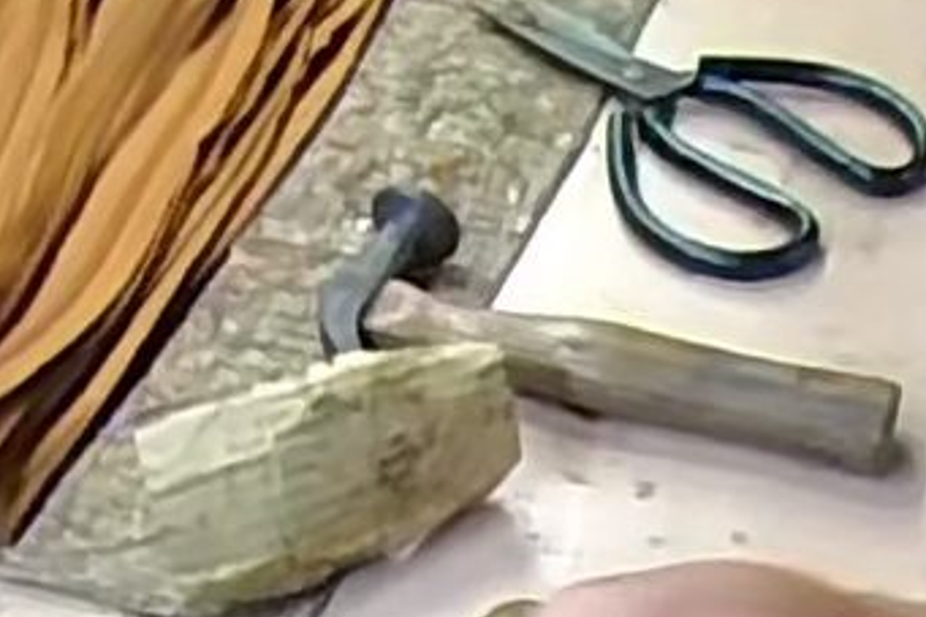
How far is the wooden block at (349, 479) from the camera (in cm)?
50.7
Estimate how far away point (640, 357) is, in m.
0.557
